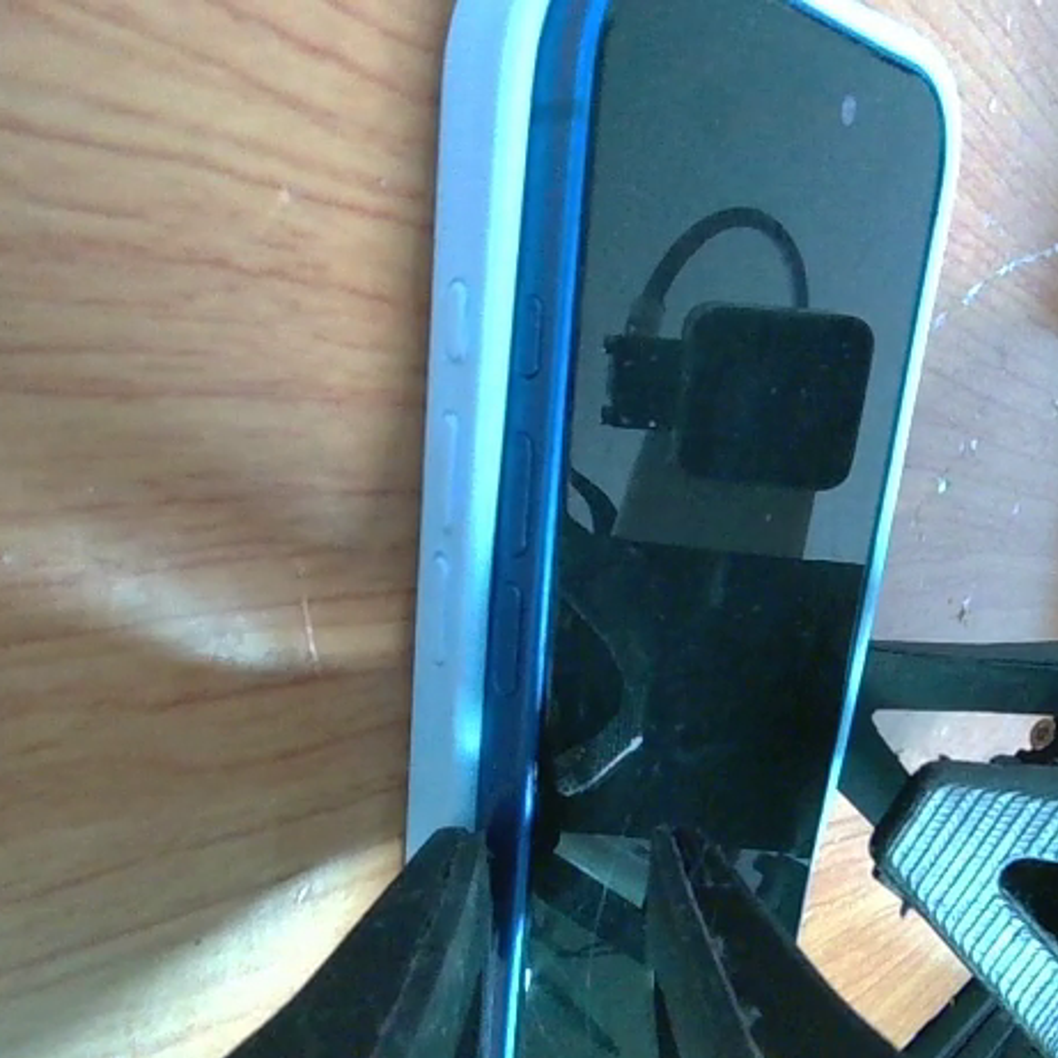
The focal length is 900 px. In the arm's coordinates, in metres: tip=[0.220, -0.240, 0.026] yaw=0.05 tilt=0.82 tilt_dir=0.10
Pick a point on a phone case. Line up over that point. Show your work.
Phone case: pixel (476, 460)
Going straight down, the gripper lands at: (528, 855)
Gap right in the picture ≈ 0.000 m
Gap up in the picture ≈ 0.044 m
Picture right, in the arm's axes = (cos(yaw), sin(yaw)) = (cos(0.05), sin(0.05)) = (0.999, 0.050)
Picture up, in the arm's axes = (-sin(yaw), cos(yaw)) = (-0.050, 0.999)
Move = gap right × picture right + gap up × picture up = 0.000 × (0.999, 0.050) + 0.044 × (-0.050, 0.999) = (-0.002, 0.044) m
New position = tip + move = (0.220, -0.240) + (-0.002, 0.044) = (0.218, -0.196) m
Distance to move = √((-0.002)² + 0.044²) = 0.044 m
Lined up to begin with (within 0.02 m)? 0.044 ≥ 0.02, so no
